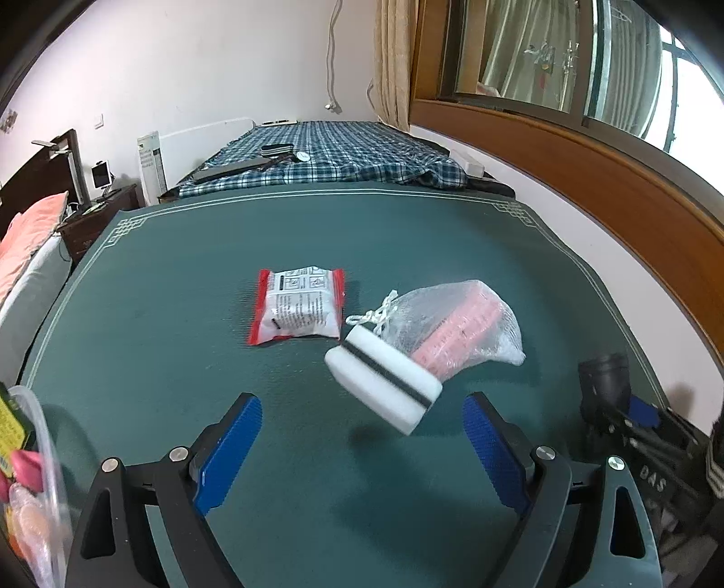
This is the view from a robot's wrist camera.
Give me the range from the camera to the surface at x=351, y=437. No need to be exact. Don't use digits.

sixteen centimetres

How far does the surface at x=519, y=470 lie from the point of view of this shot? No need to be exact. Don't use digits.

six centimetres

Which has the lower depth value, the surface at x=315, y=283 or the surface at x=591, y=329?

the surface at x=315, y=283

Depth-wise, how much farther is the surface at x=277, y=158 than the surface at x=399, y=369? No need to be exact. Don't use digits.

thirty-one centimetres

